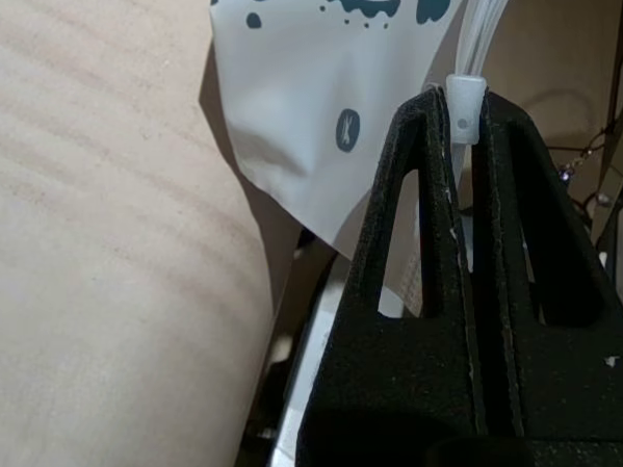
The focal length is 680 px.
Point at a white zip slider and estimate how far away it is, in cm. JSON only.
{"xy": [466, 107], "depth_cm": 11.6}
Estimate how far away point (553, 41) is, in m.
1.369
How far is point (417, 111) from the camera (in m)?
0.115
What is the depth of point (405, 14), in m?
0.155
